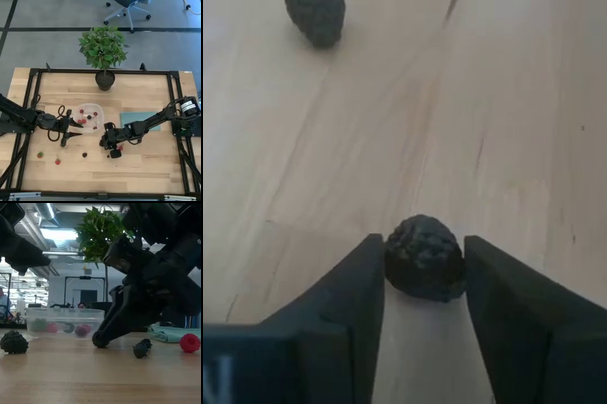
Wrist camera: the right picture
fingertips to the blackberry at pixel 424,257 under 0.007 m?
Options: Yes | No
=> No
